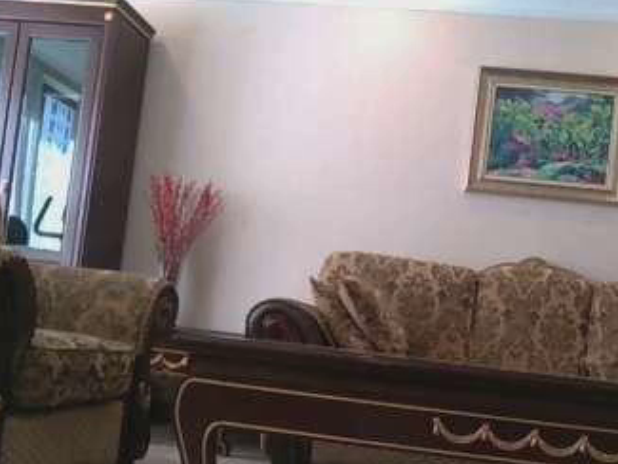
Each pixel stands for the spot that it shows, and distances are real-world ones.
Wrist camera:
<question>How far would I have to move to get from pixel (398, 303) to pixel (432, 154) in a straight line? No need to be exact.</question>
<answer>roughly 0.9 m</answer>
<question>Depth estimate for pixel (69, 77), please. No need to be exact.</question>
<answer>roughly 4.0 m</answer>
<question>From pixel (2, 111), how far is pixel (29, 221)? No need to be exact.</question>
<answer>roughly 0.6 m</answer>
